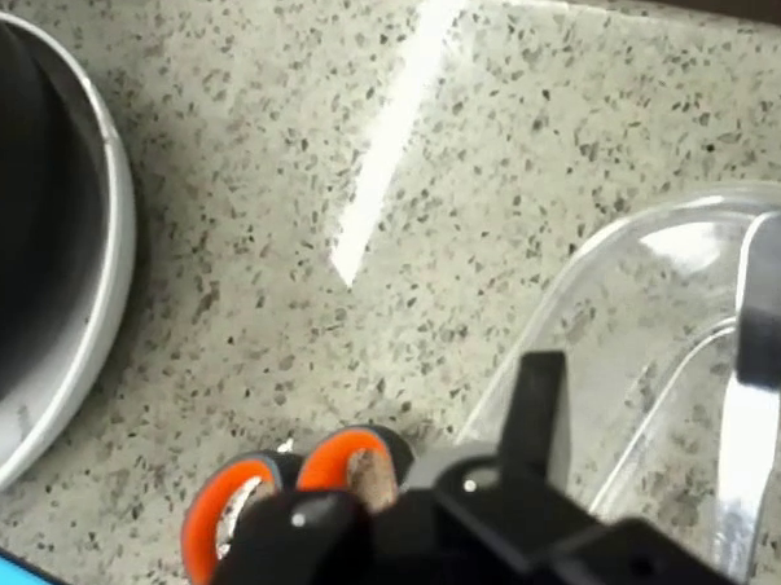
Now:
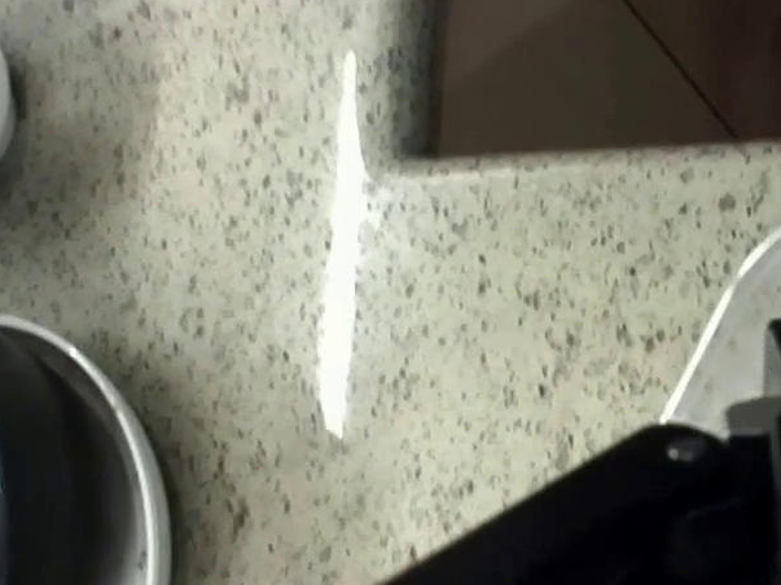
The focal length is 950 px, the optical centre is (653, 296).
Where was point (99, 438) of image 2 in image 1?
[81, 174]
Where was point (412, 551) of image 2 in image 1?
[380, 384]
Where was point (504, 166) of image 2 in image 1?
[599, 3]
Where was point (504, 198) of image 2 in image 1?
[589, 35]
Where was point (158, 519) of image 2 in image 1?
[119, 278]
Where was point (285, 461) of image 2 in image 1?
[272, 254]
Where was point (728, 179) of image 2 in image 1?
out of view
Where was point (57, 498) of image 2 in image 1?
[12, 213]
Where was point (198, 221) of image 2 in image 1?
out of view
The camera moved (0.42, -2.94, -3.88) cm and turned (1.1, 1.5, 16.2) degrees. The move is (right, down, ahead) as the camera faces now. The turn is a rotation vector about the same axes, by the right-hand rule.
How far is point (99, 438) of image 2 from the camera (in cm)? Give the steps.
Match in image 1: (81, 174)
Lens distortion: small
Corrected for the turn = (81, 174) rotated by (-1.1, -1.5, -16.2) degrees = (38, 361)
Parallax in y = 361 - 438 = -77 px
Pixels from centre = 361 - 296 = 65 px
Depth = (focal length * move down - pixels from centre * move ahead) / parallax = (950 * (-2.94) - 65 * (-3.88)) / (-77) = (-2793 - (-252.2)) / (-77) = -2540.8 / (-77) = 33.0 cm
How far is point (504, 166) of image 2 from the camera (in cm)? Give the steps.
Match in image 1: (599, 3)
Lens distortion: small
Corrected for the turn = (599, 3) rotated by (-1.1, -1.5, -16.2) degrees = (498, 52)
Parallax in y = 52 - 166 = -114 px
Pixels from centre = 52 - 296 = -244 px
Depth = (focal length * move down - pixels from centre * move ahead) / parallax = (950 * (-2.94) - (-244) * (-3.88)) / (-114) = (-2793 - 946.72) / (-114) = -3739.72 / (-114) = 32.8 cm
